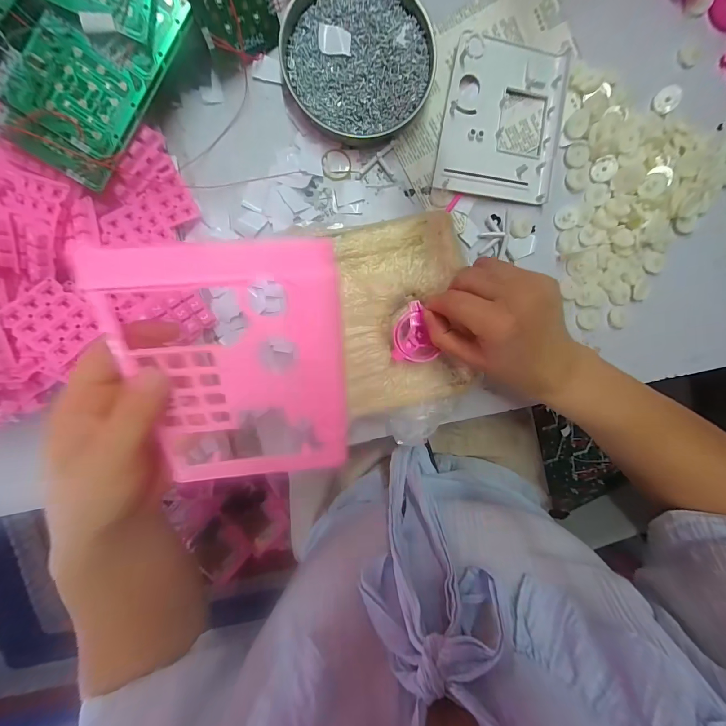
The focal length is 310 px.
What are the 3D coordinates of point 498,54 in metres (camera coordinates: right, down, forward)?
(0.128, -0.292, 0.298)

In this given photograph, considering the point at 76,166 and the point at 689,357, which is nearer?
the point at 76,166

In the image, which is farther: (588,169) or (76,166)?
(588,169)

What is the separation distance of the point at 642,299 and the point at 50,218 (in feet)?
1.834

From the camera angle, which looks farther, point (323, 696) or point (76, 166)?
point (76, 166)

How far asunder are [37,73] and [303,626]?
1.421ft

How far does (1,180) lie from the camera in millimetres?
258

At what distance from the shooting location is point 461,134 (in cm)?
30.5

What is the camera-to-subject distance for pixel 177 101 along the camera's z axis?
292mm

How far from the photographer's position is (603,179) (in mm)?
324

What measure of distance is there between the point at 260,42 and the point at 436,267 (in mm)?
258

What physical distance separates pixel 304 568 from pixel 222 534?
2.717 feet

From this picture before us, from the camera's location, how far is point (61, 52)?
23.0cm

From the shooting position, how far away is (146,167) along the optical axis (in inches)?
10.84

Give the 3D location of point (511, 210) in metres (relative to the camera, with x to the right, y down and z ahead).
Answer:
(0.153, -0.158, 0.325)

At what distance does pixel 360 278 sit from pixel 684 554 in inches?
13.08

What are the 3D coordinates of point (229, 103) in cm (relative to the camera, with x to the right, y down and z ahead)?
(-12.7, -24.7, 30.0)

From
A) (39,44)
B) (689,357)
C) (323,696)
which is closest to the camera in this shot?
(323,696)

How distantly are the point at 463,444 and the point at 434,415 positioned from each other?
127 millimetres

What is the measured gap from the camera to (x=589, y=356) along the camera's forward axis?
241 millimetres

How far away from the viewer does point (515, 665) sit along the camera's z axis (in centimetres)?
17.1

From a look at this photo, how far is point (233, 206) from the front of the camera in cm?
30.6

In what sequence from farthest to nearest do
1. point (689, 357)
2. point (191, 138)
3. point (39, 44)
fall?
point (689, 357) → point (191, 138) → point (39, 44)
